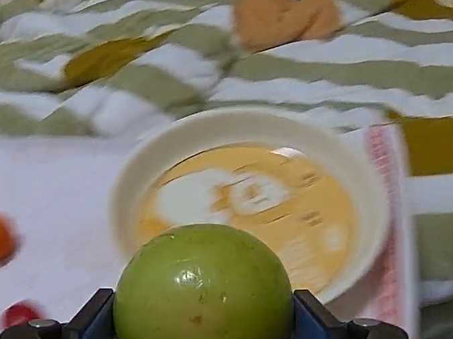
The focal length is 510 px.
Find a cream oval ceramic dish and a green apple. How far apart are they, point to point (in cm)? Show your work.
Cream oval ceramic dish: pixel (266, 171), depth ≈ 39.9 cm
Green apple: pixel (202, 299), depth ≈ 11.4 cm
Difference across the image ≈ 6.3 cm
Depth difference = 39.9 − 11.4 = 28.5 cm
Total distance = √(difference across the image² + depth difference²) = √(6.3² + 28.5²) = 29.2 cm
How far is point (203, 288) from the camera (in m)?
0.12
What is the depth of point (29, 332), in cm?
9.7
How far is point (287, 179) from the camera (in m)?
0.39
